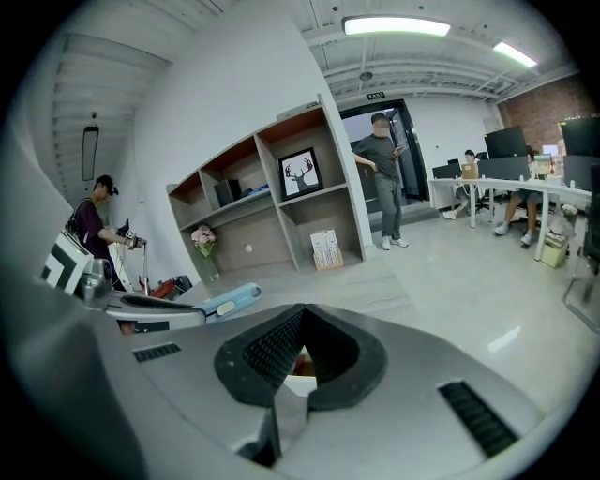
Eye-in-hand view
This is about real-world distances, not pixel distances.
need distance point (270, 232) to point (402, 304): 0.590m
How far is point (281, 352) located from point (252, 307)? 0.397m
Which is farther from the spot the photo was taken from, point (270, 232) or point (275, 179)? Point (270, 232)
